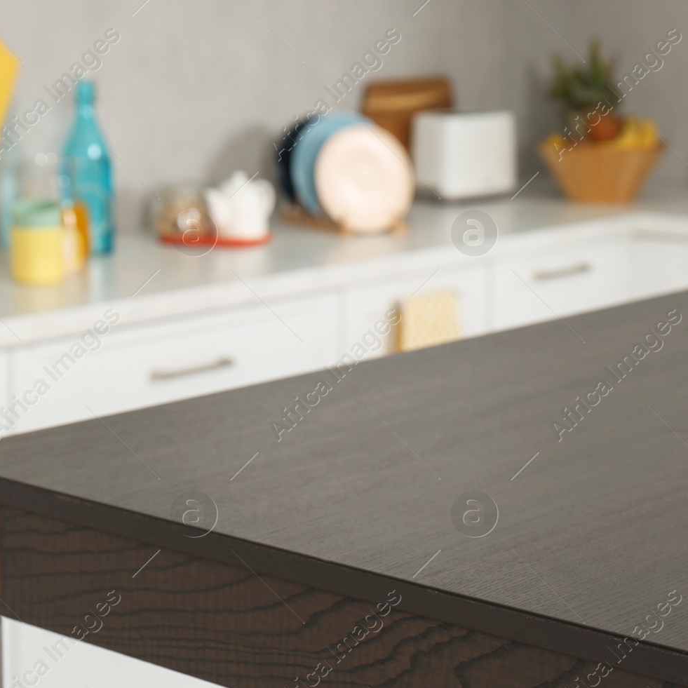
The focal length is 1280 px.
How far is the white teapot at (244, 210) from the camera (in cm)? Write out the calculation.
Opposite edges: (204, 200), (275, 200)
Physical size ≈ 14.2 cm
Apparent size = 275 − 204 = 71 px
Depth = focal length × physical size ÷ apparent size = 1280 × 14.2 ÷ 71 = 256.0 cm
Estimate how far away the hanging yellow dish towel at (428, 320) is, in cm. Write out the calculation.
Opposite edges: (396, 326), (460, 326)
Physical size ≈ 12.7 cm
Apparent size = 460 − 396 = 64 px
Depth = focal length × physical size ÷ apparent size = 1280 × 12.7 ÷ 64 = 254.0 cm
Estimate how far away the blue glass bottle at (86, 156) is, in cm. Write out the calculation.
Opposite edges: (84, 79), (94, 254)
Physical size ≈ 33.3 cm
Apparent size = √((94 − 84)² + (254 − 79)²) = 175 px
Depth = focal length × physical size ÷ apparent size = 1280 × 33.3 ÷ 175 = 243.6 cm
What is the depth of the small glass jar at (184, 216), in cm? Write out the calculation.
Opposite edges: (153, 223), (213, 223)
Physical size ≈ 12.3 cm
Apparent size = 213 − 153 = 60 px
Depth = focal length × physical size ÷ apparent size = 1280 × 12.3 ÷ 60 = 262.4 cm
